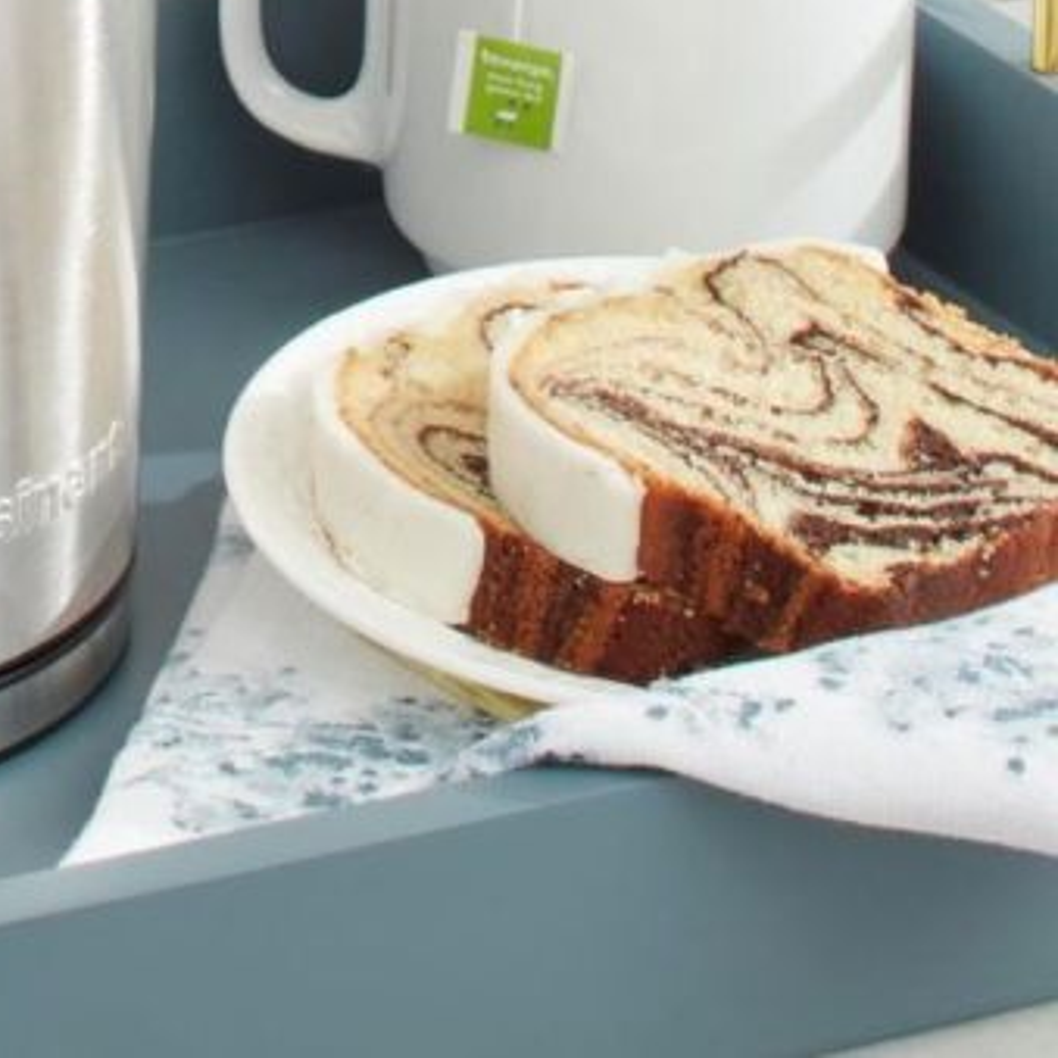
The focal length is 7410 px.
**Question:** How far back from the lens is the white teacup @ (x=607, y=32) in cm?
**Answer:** 125.7

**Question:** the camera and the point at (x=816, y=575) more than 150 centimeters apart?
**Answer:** No.

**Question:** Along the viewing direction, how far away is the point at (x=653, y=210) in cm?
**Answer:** 126.2

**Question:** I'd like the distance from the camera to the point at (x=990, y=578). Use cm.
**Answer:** 111.9

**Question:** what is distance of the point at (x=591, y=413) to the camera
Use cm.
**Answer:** 113.4

